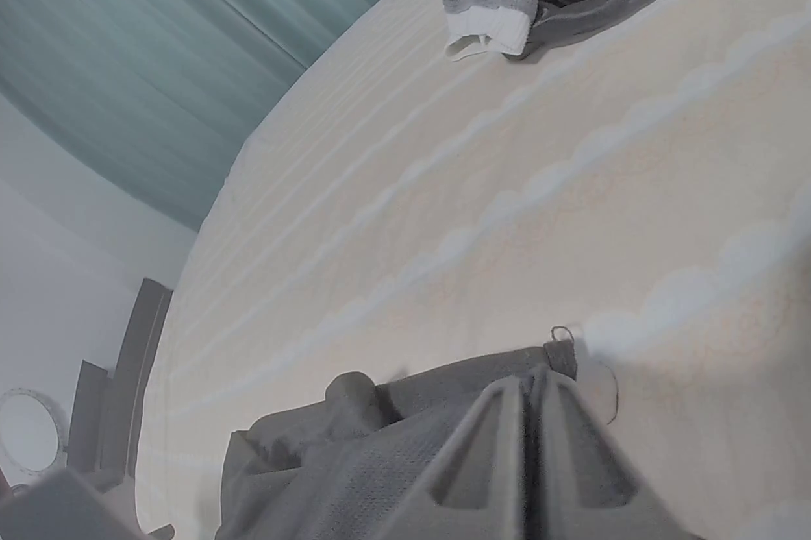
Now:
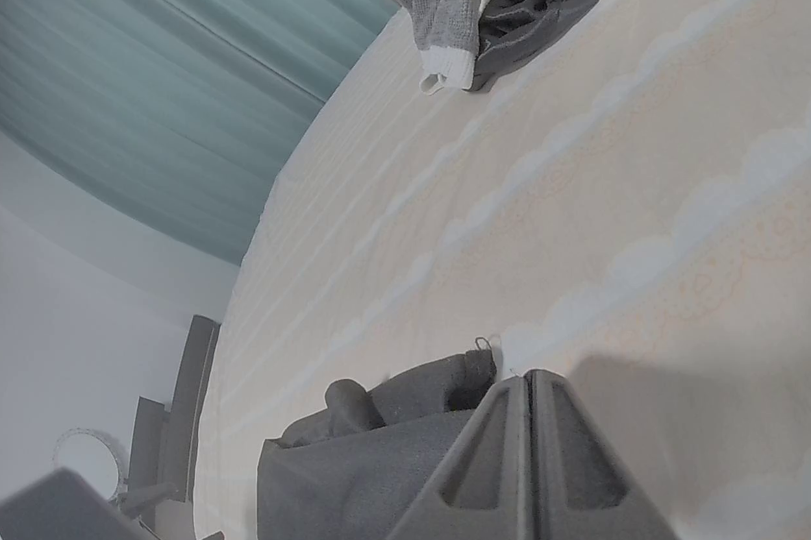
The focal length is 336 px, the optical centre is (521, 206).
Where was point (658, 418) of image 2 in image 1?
[787, 404]
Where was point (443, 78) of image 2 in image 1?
[487, 39]
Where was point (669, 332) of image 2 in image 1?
[793, 317]
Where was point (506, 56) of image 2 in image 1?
[564, 28]
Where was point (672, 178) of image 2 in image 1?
[780, 167]
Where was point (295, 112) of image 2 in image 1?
[274, 75]
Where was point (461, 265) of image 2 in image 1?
[519, 242]
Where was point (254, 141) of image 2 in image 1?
[228, 100]
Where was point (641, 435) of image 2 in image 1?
[770, 424]
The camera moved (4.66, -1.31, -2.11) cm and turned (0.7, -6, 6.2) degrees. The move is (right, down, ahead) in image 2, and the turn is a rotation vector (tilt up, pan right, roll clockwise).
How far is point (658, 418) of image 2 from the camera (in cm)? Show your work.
In image 1: (787, 404)
Lens distortion: too large to triangulate
Depth by eye ≈ 8.1 cm
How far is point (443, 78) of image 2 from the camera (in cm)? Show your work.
In image 1: (487, 39)
Lens distortion: too large to triangulate
Depth by eye ≈ 24.7 cm
